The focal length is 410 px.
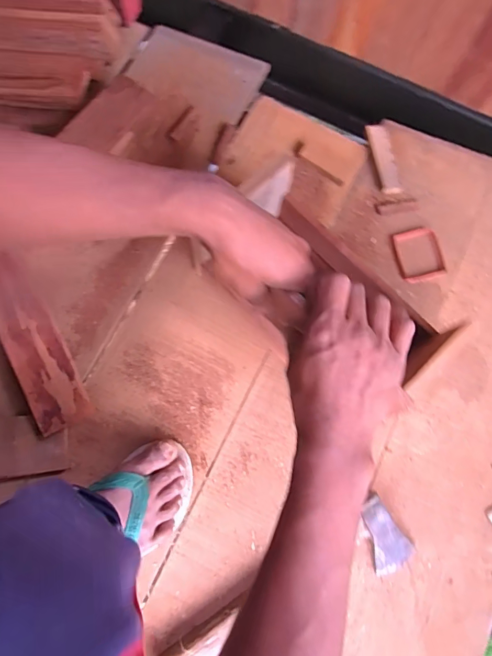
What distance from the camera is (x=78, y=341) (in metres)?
0.54

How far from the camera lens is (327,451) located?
0.29 meters

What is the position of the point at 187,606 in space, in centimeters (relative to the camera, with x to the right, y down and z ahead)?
(-6.9, 32.8, 48.3)

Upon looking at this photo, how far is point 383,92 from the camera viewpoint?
68.7 centimetres

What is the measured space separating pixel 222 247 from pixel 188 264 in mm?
268

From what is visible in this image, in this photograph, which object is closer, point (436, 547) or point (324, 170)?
point (436, 547)

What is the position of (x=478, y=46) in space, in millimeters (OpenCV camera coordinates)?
(317, -383, 558)

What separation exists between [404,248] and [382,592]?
44.9cm

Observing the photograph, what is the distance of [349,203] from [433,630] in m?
0.56

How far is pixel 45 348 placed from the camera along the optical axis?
0.51 meters

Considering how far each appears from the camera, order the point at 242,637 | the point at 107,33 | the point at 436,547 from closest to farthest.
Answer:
the point at 242,637
the point at 436,547
the point at 107,33

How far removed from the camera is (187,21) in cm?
75.9

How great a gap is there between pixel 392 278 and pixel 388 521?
319 millimetres

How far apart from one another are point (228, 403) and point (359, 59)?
577 mm

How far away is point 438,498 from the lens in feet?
1.71

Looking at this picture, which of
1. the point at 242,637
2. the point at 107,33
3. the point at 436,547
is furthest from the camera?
the point at 107,33

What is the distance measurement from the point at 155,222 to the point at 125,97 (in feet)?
1.27

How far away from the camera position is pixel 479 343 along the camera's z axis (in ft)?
1.84

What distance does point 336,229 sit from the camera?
59.3 centimetres

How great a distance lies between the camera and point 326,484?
28.3cm

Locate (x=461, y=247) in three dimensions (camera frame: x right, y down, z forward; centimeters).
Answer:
(31.1, -11.6, 59.1)

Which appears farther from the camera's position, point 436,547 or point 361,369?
point 436,547

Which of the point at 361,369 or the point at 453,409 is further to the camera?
the point at 453,409
